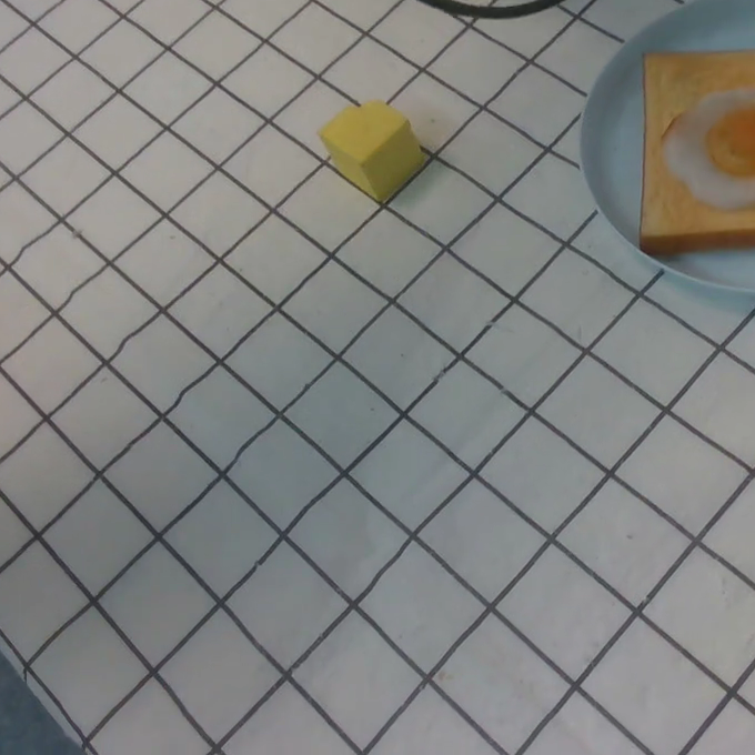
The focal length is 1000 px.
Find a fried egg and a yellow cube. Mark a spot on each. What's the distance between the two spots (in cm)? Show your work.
Fried egg: pixel (754, 153), depth ≈ 49.1 cm
Yellow cube: pixel (369, 140), depth ≈ 53.2 cm
Gap in the image plane ≈ 19.3 cm
Depth gap = 53.2 - 49.1 = 4.1 cm
Distance = √(gap in the image plane² + depth gap²) = √(19.3² + 4.1²) = 19.7 cm
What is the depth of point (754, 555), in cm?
43.2
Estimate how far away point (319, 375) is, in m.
0.517
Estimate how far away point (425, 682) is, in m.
0.435
